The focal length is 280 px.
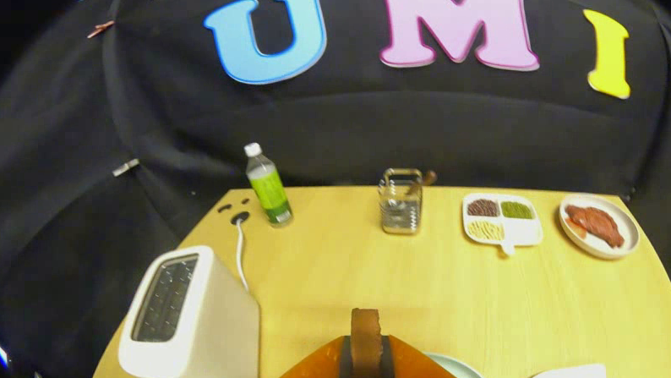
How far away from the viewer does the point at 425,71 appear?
0.541 meters

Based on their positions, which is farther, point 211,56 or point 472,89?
point 211,56

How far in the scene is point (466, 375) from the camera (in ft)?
0.753

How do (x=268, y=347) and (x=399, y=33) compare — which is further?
(x=399, y=33)

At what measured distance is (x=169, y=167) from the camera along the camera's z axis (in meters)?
0.892

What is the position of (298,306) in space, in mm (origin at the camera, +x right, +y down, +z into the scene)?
(-65, 217, 413)

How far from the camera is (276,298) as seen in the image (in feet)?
1.433

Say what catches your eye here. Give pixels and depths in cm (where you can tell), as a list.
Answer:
- green-labelled bottle [268, 186]: 58.8 cm
- toaster [193, 326]: 22.9 cm
- divided dish [503, 221]: 46.2 cm
- glass jar [401, 202]
- pale green plate [468, 377]

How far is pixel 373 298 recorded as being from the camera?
1.312 feet

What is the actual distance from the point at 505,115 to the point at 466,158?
0.537 feet

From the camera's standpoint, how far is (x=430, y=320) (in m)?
0.335

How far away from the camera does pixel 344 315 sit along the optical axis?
1.240ft

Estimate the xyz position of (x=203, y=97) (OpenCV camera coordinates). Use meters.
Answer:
(-0.401, -0.328, 0.729)

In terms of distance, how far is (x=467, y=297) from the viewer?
13.94 inches

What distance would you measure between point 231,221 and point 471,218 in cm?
59.5

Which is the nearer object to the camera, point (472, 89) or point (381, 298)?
point (381, 298)

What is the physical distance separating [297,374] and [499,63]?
67.1cm

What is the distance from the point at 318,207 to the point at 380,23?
1.718ft
